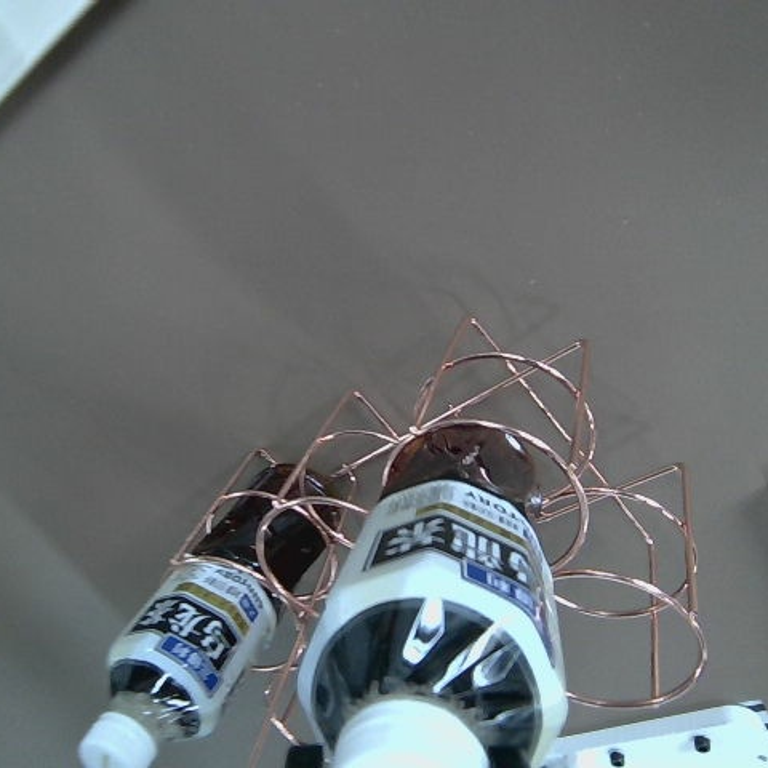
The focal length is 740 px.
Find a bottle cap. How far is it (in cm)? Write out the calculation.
Pixel: (117, 743)
Edge pixels: (82, 740), (152, 740)
Apparent size = 152 - 82 = 70 px
Physical size ~ 2.8 cm
Depth = focal length * physical size / apparent size = 740 * 2.8 / 70 = 29.6 cm
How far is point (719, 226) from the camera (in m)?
0.345
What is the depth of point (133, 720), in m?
0.300
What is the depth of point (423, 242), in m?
0.380
